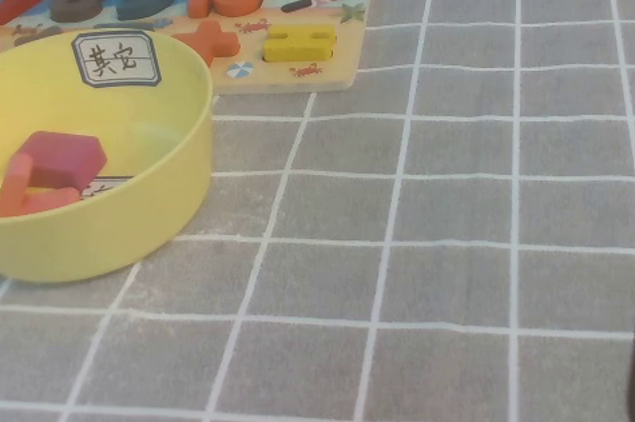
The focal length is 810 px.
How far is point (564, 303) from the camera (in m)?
0.28
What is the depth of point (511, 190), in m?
0.32
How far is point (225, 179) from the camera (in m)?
0.34
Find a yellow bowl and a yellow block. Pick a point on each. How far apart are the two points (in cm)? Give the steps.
Yellow bowl: pixel (153, 127), depth ≈ 36.4 cm
Yellow block: pixel (292, 43), depth ≈ 39.7 cm
Difference across the image ≈ 7.4 cm
Depth difference = 39.7 − 36.4 = 3.3 cm
Total distance = √(difference across the image² + depth difference²) = √(7.4² + 3.3²) = 8.1 cm
